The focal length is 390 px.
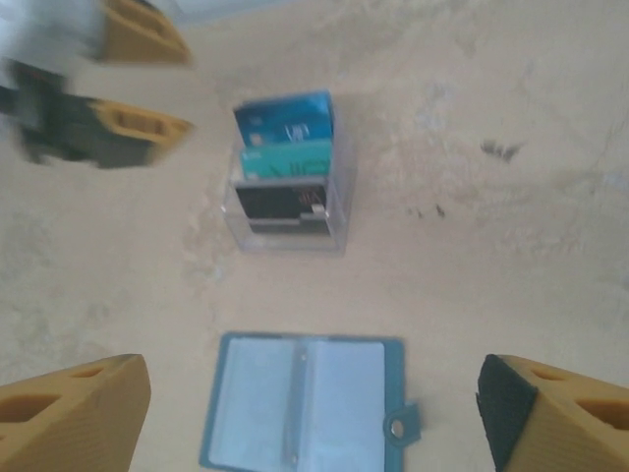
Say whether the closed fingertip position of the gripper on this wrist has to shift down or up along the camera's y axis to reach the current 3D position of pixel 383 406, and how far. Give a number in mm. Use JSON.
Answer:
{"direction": "down", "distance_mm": 89}

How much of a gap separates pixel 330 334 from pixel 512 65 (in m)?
0.300

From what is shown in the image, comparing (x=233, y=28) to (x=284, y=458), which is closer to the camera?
(x=284, y=458)

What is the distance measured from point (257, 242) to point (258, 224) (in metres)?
0.024

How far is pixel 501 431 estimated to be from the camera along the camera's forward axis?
0.085m

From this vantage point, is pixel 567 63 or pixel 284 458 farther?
pixel 567 63

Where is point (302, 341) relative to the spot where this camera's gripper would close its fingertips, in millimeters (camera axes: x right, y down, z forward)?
(-9, 55, 224)

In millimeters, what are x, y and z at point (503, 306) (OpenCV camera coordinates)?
(138, 53, 278)

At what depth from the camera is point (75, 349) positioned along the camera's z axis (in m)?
0.407

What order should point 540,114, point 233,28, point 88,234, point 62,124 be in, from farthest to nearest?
point 233,28 → point 88,234 → point 540,114 → point 62,124

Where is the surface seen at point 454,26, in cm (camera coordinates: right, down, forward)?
(15.2, -22.1, 40.9)

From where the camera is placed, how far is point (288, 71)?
0.473 meters

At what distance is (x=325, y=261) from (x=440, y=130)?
16.2 centimetres

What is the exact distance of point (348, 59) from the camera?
0.445 metres

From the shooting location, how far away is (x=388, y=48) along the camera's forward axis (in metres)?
0.429

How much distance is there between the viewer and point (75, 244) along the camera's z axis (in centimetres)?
48.0

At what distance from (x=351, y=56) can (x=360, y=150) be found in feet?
0.449

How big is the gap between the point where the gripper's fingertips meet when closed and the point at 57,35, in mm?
201

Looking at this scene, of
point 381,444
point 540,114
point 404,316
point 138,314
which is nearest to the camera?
point 381,444

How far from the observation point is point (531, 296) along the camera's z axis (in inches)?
10.81

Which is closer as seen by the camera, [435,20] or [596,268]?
[596,268]

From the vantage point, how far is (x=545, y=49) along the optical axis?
14.02 inches

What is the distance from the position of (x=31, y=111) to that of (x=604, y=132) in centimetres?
39.6

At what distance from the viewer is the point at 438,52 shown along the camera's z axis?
401 mm

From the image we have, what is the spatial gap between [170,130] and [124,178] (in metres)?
0.292

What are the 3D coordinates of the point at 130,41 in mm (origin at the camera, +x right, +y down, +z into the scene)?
(-120, -126, 253)

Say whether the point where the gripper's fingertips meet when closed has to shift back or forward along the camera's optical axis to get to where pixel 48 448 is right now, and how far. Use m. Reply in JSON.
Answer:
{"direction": "back", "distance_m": 0.033}
